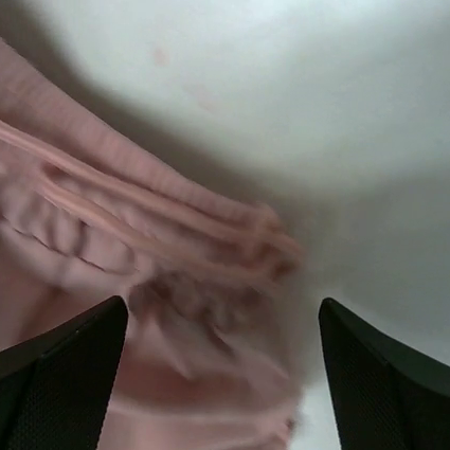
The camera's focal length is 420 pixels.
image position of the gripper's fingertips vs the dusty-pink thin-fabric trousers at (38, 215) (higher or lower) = lower
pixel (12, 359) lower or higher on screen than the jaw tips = lower
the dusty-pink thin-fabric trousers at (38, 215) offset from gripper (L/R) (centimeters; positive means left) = 6.6
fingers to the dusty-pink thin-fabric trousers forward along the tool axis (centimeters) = 2.3
